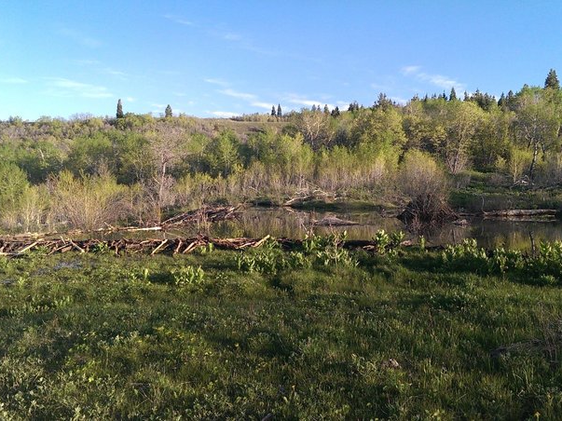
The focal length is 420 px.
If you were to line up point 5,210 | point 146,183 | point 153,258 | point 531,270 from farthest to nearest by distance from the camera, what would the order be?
1. point 146,183
2. point 5,210
3. point 153,258
4. point 531,270

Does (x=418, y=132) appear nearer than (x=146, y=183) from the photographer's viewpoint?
No

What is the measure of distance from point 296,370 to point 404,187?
4101 cm

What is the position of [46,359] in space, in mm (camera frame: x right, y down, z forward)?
(-3095, 1967, 5724)

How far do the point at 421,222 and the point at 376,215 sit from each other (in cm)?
771

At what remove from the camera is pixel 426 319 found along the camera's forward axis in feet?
22.2

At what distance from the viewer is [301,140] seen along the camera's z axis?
235ft

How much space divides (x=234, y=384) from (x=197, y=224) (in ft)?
91.1

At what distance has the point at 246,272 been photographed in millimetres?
13312

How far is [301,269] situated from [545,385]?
30.0ft

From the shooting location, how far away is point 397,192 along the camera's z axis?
46.0 metres

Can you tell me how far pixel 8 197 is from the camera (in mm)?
33494

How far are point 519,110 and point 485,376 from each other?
239ft

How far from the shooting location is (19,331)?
7.28 m

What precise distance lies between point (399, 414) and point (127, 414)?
2664 millimetres

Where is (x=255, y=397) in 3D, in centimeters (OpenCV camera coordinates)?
(-26, 195, 438)

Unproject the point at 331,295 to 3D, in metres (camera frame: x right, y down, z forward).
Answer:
(1.16, 1.95, 9.48)

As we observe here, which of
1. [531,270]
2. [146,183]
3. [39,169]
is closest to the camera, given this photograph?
[531,270]

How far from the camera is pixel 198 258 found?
16.6 meters

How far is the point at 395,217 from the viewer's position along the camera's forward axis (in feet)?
118

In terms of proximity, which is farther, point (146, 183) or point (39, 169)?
point (39, 169)

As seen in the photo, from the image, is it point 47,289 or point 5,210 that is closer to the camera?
point 47,289

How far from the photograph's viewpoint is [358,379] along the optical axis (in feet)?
15.1
